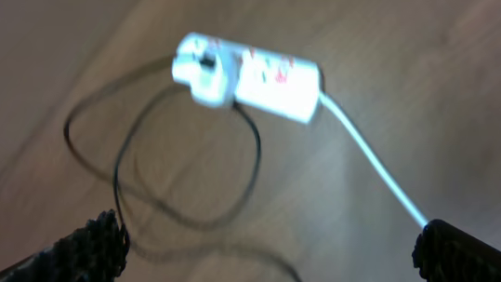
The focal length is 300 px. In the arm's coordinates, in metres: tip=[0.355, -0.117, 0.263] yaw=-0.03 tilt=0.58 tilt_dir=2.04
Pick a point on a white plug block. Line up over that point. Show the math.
White plug block: pixel (256, 76)
Spot straight below the gripper: (349, 169)
Error right in the image ≈ -0.109 m
Error up in the image ≈ 0.112 m
Image right, in the arm's axes = (cos(yaw), sin(yaw)) = (cos(-0.03), sin(-0.03)) = (1.000, -0.030)
Image up, in the arm's axes = (-sin(yaw), cos(yaw)) = (0.030, 1.000)
Move = error right × image right + error up × image up = -0.109 × (1.000, -0.030) + 0.112 × (0.030, 1.000) = (-0.106, 0.115) m
Target = tip + move = (0.355, -0.117) + (-0.106, 0.115) = (0.249, -0.002) m
Length of the move = √((-0.106)² + 0.115²) = 0.156 m
Lined up already (within 0.02 m)? 0.156 ≥ 0.02, so no
